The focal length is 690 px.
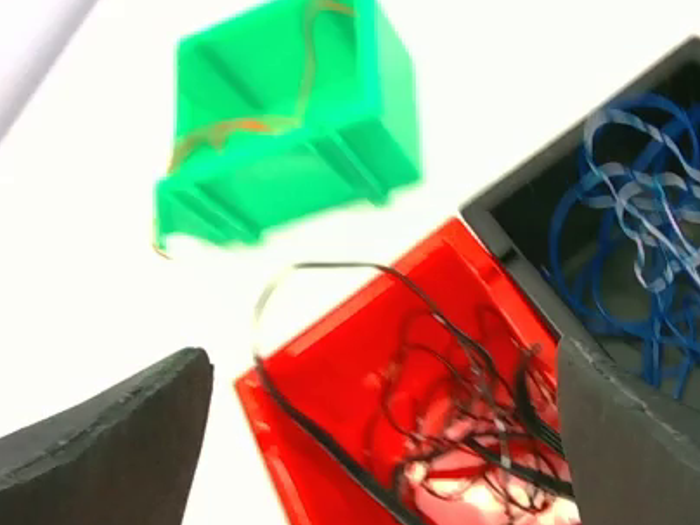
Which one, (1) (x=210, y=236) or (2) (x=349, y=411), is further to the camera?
(1) (x=210, y=236)

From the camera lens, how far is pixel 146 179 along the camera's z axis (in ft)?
1.75

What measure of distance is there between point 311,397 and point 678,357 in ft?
0.52

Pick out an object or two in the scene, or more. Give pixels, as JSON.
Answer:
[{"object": "orange-brown wire", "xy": [255, 125]}]

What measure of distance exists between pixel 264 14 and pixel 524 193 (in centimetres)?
22.2

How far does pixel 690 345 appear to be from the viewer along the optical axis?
270mm

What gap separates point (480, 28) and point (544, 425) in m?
0.28

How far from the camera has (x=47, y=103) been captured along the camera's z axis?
26.14 inches

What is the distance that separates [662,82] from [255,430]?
21.4 centimetres

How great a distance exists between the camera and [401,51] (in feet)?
1.35

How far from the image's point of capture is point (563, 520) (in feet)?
0.90

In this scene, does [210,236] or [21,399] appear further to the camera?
[21,399]

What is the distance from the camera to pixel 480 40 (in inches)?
16.86

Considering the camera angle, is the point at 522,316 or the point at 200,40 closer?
the point at 522,316

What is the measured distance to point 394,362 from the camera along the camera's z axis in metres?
0.31

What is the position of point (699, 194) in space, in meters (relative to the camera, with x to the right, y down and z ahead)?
(0.140, -0.027, 0.264)

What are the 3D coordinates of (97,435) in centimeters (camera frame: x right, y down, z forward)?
(-3.5, 2.4, 9.7)

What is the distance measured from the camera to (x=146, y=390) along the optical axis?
0.381 feet
